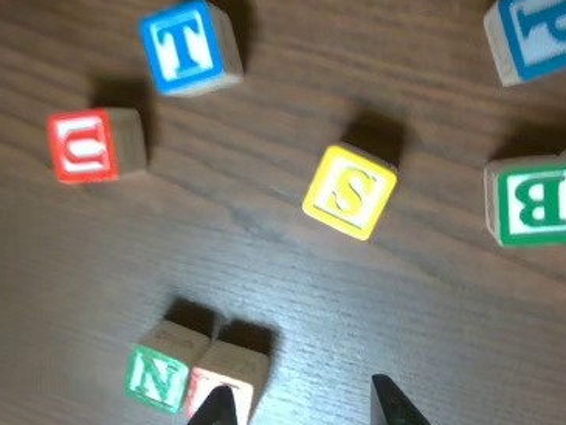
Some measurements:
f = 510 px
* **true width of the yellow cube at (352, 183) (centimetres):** 3.0
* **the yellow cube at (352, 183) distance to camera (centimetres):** 20.0
